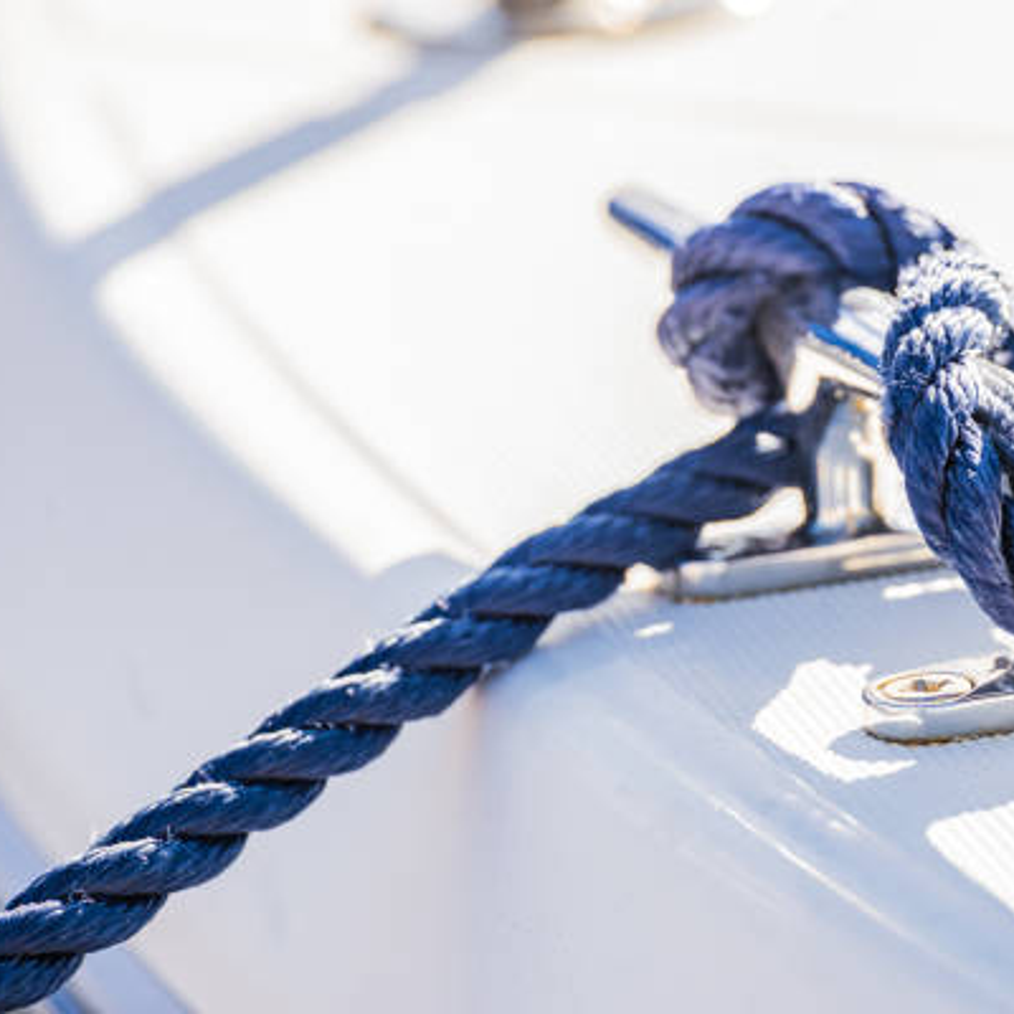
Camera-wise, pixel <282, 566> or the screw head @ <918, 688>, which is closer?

screw head @ <918, 688>

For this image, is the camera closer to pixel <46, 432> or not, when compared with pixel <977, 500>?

No.

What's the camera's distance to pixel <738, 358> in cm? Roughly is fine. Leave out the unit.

65

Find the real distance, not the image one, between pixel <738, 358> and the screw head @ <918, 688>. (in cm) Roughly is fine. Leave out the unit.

10

